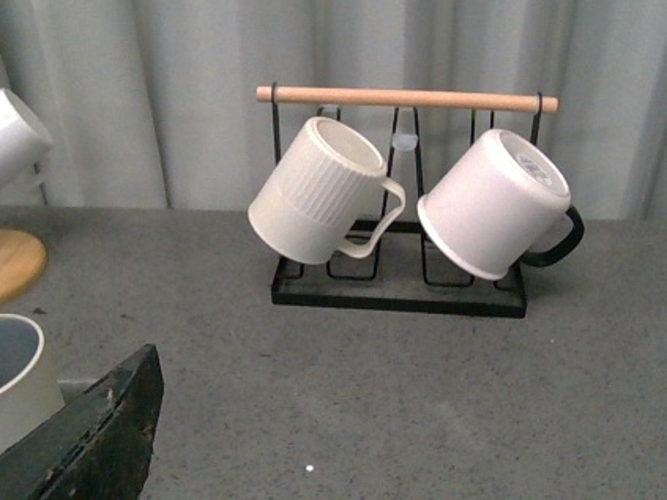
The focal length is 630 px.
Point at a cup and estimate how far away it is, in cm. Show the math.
Location: (328, 177)
Opposite edges: (291, 259), (369, 142)
Size in pixels = √((369 − 291)² + (259 − 142)²) = 141 px
Actual size ≈ 11.9 cm
Distance from the camera = focal length × actual size ÷ size in pixels = 630 × 11.9 ÷ 141 = 53.2 cm
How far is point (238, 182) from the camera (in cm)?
70.3
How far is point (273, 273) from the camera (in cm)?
60.7
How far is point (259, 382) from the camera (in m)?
0.483
